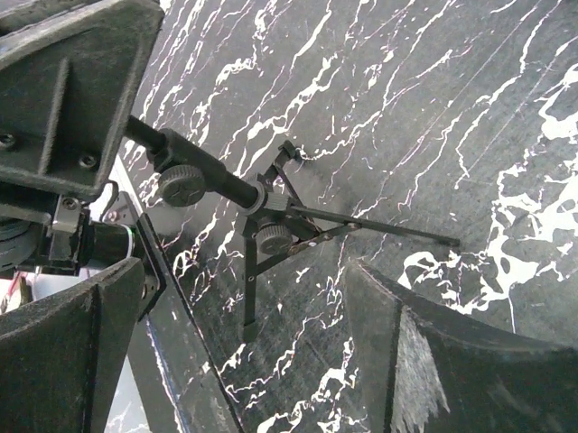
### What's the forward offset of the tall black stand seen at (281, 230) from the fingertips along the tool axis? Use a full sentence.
The gripper's remaining advance to be level with the tall black stand seen at (281, 230) is 0.062 m.

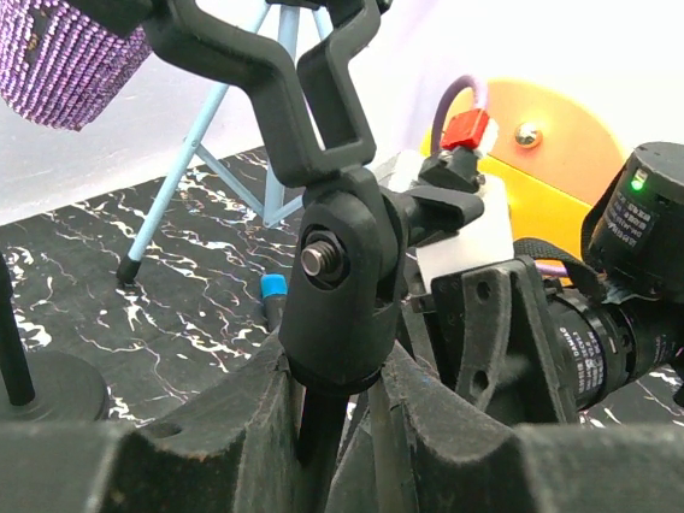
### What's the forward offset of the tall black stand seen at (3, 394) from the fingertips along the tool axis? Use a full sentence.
The gripper's remaining advance to be level with the tall black stand seen at (3, 394) is 0.090 m.

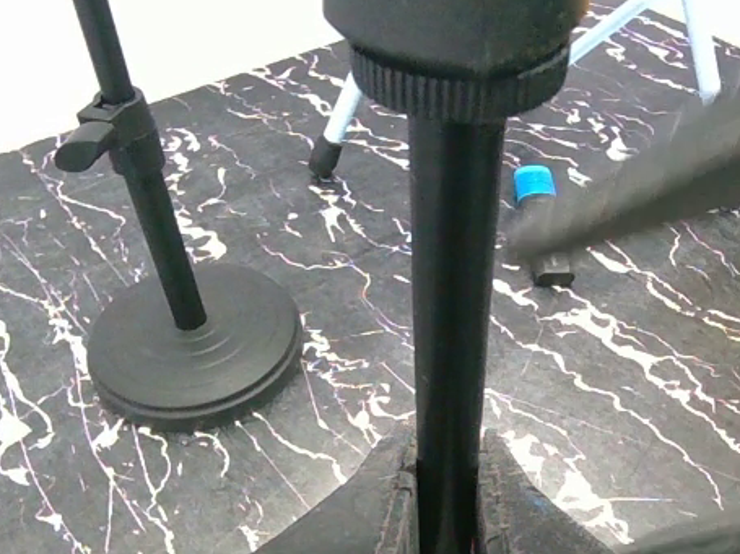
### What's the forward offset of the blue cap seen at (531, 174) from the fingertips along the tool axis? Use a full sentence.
The gripper's remaining advance to be level with the blue cap seen at (531, 174) is 0.323 m.

